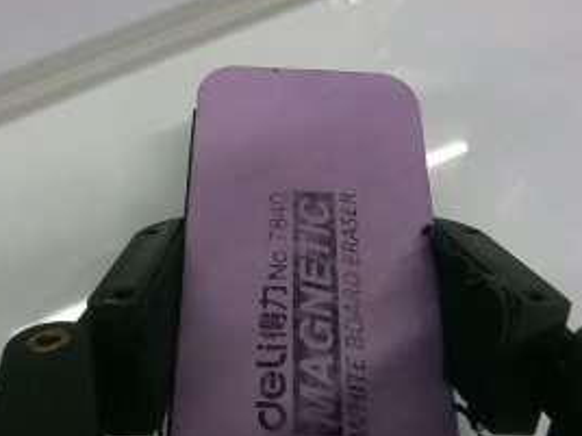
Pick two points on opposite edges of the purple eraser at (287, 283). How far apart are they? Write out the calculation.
Actual size ≈ 4.4 cm
Endpoints: (185, 283), (433, 283)
Size in the image = 433 − 185 = 248 px
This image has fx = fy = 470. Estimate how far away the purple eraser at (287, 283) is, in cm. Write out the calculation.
Depth = focal length × actual size / size in the image = 470 × 4.4 / 248 = 8.3 cm
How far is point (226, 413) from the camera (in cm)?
7.6
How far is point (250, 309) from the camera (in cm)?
8.2
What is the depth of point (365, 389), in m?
0.078
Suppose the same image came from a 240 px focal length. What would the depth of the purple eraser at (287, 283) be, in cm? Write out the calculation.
Depth = focal length × actual size / size in the image = 240 × 4.4 / 248 = 4.3 cm
